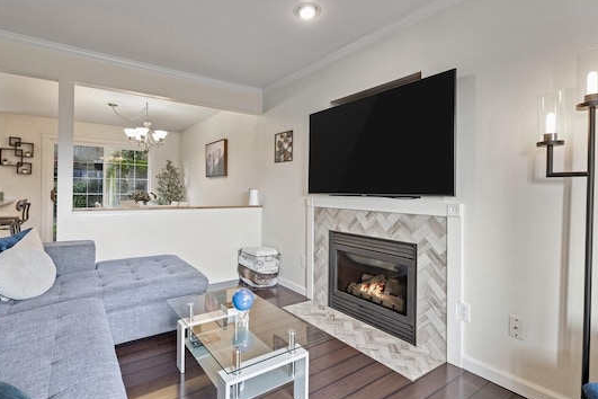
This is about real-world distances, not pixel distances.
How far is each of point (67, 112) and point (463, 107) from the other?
3.25 m

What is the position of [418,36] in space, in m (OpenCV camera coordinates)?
(0.87, -1.19, 2.28)

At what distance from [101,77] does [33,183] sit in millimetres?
4069

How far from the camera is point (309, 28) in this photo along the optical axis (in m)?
2.45

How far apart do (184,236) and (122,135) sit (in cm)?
398

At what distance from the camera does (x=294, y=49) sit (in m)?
2.81

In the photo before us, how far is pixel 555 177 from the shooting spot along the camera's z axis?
1.66 metres

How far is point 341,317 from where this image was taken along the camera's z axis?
2.76 m

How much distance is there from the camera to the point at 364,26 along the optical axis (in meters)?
2.43

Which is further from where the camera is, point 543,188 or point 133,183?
point 133,183

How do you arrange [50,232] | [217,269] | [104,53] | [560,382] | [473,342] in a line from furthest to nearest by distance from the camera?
[50,232] → [217,269] → [104,53] → [473,342] → [560,382]

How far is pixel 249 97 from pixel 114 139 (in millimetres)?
3833

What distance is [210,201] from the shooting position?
5.60m

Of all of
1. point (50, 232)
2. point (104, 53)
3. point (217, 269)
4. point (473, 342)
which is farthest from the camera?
point (50, 232)

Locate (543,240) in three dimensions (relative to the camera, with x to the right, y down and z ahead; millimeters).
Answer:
(1298, 217, 1723)

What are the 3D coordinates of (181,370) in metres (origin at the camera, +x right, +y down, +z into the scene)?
(-0.72, 1.04, 1.87)

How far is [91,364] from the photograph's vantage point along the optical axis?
1.19 meters

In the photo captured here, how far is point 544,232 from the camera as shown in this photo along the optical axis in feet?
5.63

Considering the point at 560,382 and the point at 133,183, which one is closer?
the point at 560,382

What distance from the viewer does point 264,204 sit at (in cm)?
398

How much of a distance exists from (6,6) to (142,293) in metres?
2.27

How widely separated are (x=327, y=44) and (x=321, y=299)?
237cm

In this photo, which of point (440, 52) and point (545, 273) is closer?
point (545, 273)
